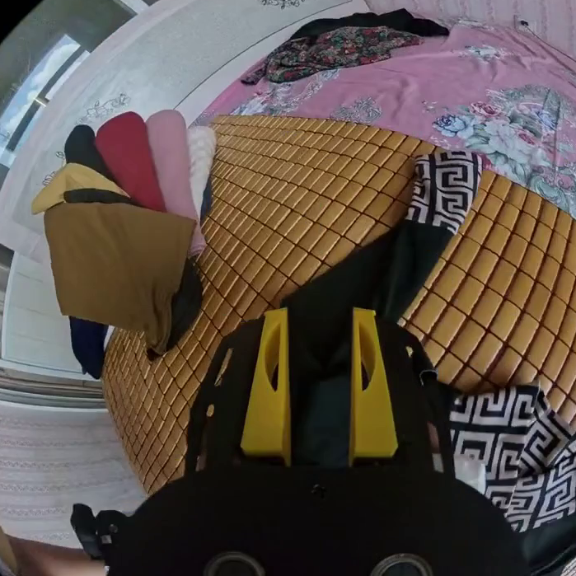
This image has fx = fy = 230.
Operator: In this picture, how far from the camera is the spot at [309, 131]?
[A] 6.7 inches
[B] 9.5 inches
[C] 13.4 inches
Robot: C
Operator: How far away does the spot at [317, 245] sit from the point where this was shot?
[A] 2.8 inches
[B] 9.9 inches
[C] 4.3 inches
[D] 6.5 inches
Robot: B
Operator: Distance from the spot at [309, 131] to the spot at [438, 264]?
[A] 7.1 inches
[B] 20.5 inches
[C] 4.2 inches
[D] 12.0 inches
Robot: D
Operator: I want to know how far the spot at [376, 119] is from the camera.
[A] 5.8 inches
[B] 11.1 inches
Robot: B
